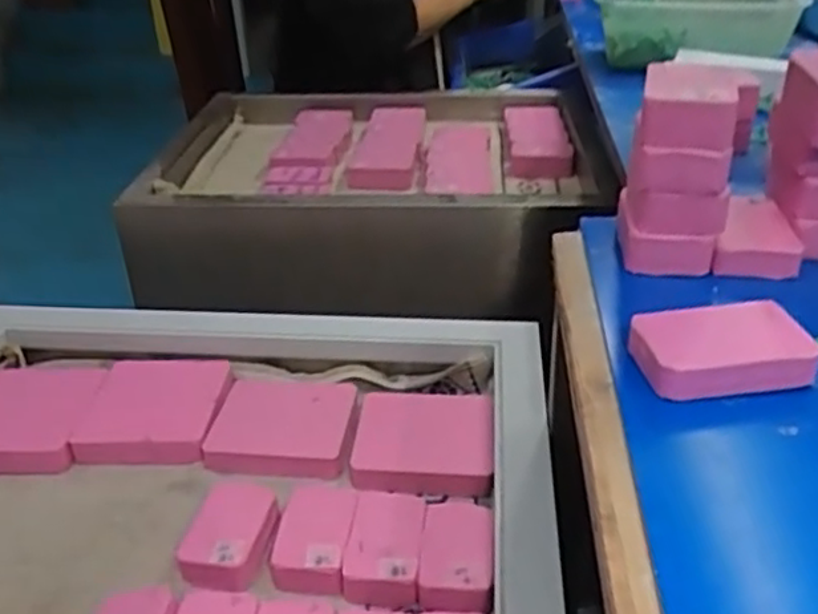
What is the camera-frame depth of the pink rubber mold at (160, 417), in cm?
64.9
